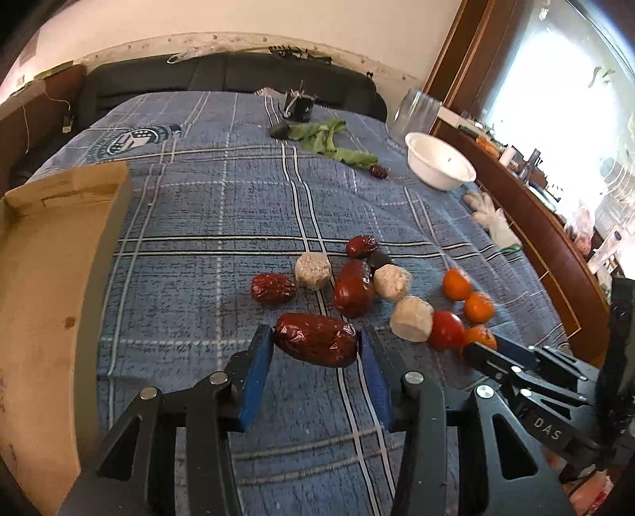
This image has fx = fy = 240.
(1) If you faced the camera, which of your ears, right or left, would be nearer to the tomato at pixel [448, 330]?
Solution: Left
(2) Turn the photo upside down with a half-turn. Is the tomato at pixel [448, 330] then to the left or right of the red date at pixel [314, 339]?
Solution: Left
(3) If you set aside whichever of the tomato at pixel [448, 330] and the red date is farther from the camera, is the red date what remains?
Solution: Yes
